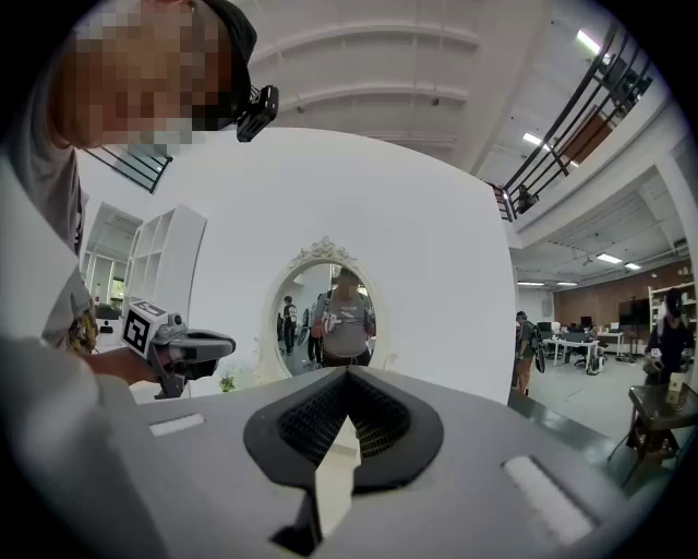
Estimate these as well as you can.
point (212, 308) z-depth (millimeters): 776
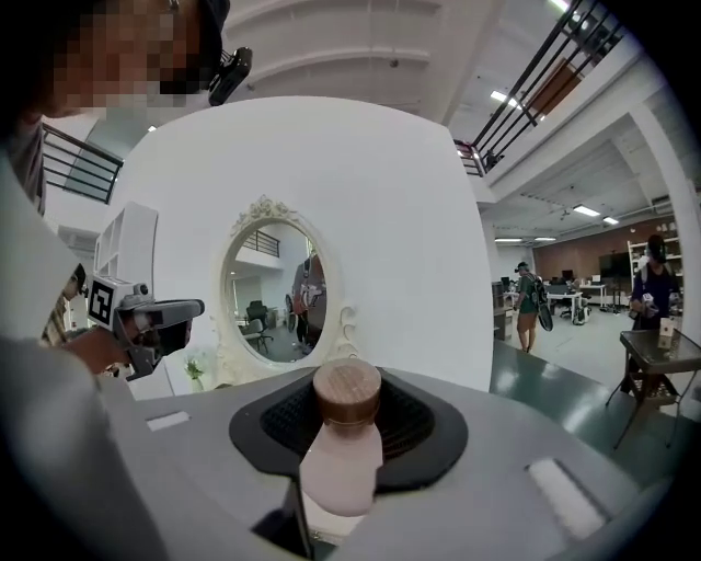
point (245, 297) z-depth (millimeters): 622
